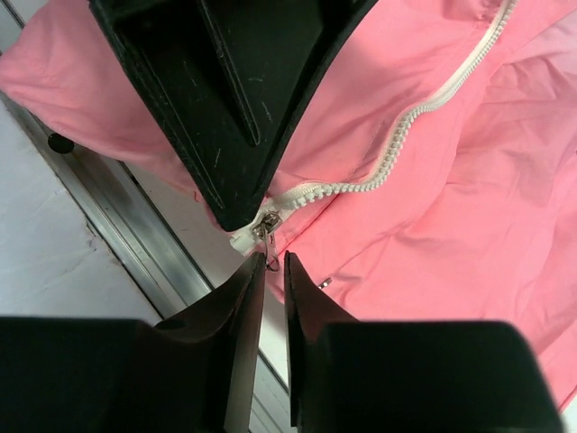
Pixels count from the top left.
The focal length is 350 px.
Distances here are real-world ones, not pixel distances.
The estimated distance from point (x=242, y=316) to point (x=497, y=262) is twenty-four centimetres.
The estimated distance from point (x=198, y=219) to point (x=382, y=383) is twenty-three centimetres.
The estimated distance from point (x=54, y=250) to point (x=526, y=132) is thirty-four centimetres.
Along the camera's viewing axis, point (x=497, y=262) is twenty-six centimetres out.
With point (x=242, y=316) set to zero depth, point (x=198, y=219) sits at seventeen centimetres.
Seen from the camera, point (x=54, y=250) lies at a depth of twenty-three centimetres.
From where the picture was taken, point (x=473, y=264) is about twenty-six centimetres away.
